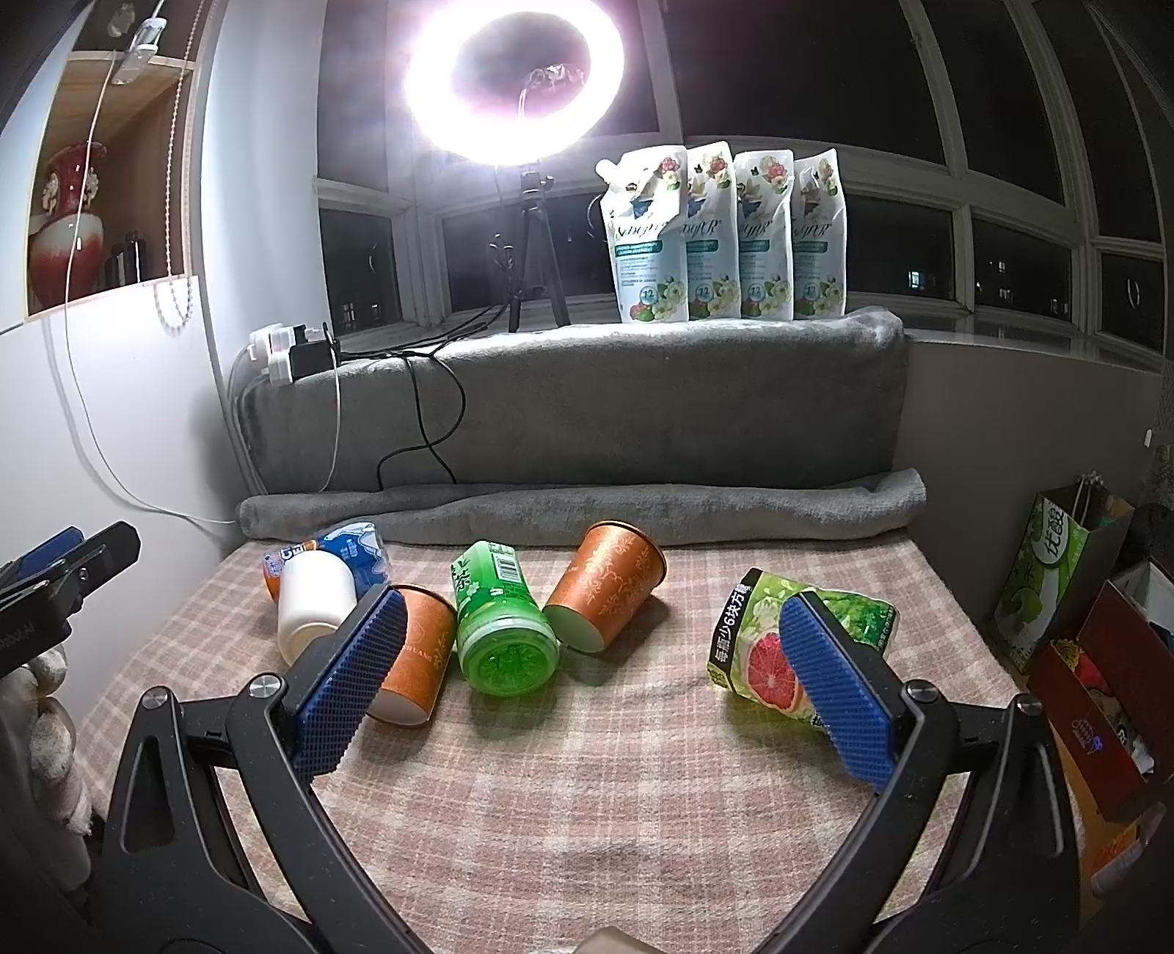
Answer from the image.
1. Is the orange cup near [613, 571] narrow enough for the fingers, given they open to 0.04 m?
no
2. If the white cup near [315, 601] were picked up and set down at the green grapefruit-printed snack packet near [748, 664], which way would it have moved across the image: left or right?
right
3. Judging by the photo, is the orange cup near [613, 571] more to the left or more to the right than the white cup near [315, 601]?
right
